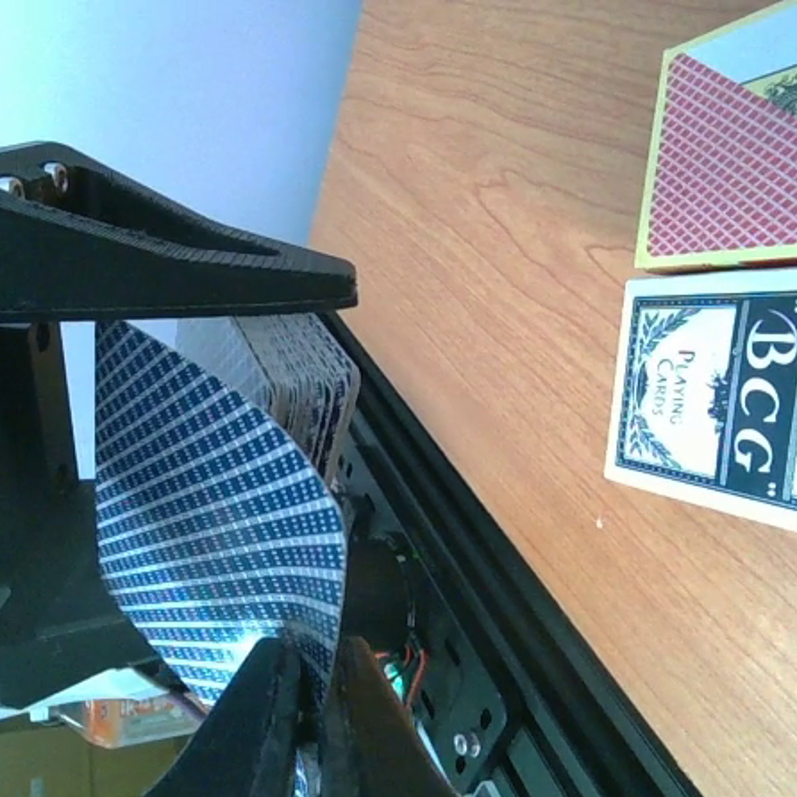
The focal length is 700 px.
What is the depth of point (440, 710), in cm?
34.0
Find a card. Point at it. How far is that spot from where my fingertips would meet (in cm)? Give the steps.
Where the fingertips would meet: at (317, 675), depth ≈ 9.5 cm
Card: at (747, 370), depth ≈ 18.0 cm
Ahead = object depth - fingertip depth = 18.0 - 9.5 = 8.5 cm
Right of the fingertips ≈ 11.3 cm
Down from the fingertips ≈ -4.9 cm
Distance = √(ahead² + right² + down²) = √(8.5² + 11.3² + (-4.9)²) = 15.0 cm
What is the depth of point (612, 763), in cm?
26.1
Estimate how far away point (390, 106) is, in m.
0.41
